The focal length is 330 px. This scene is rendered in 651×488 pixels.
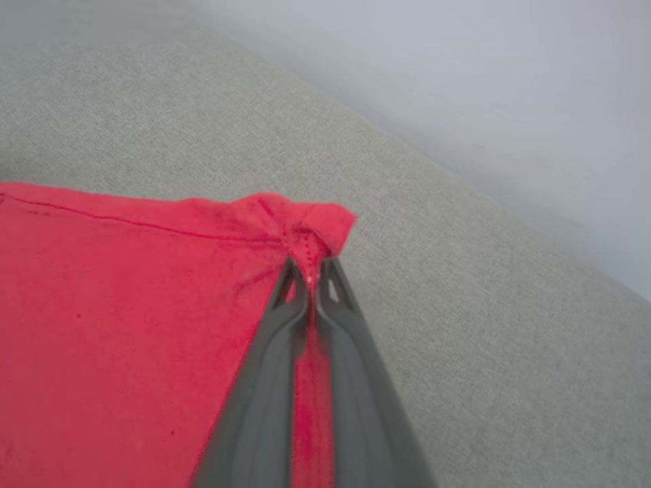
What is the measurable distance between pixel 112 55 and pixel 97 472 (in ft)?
1.250

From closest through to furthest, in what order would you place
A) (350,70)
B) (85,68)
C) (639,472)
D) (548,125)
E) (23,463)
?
(23,463), (639,472), (85,68), (548,125), (350,70)

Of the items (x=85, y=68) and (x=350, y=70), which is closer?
(x=85, y=68)

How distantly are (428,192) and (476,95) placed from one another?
0.195m

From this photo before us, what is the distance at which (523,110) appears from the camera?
40.5cm

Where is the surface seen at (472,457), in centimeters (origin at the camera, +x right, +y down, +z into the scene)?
(9.6, 13.9, 21.7)

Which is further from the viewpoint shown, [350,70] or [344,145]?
[350,70]

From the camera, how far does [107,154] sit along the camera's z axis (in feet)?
0.894

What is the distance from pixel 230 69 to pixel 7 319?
0.307 metres

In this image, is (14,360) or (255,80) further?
(255,80)

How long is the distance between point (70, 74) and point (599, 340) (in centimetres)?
54.2

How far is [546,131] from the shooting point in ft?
1.334

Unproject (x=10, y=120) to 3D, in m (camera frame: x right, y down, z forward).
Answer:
(-0.283, -0.111, 0.273)

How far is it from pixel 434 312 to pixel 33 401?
0.871ft

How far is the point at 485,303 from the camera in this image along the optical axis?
271 mm

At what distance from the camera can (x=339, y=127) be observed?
13.58 inches

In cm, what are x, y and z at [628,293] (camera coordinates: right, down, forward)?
(28.4, 4.6, 31.6)

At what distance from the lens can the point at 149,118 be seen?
29.8cm

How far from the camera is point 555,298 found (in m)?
0.289

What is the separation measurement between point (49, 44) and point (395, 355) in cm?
46.4

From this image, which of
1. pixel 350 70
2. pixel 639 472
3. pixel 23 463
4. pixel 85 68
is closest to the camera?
pixel 23 463

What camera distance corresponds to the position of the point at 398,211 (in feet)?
0.981

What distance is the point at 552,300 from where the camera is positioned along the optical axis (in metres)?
0.287
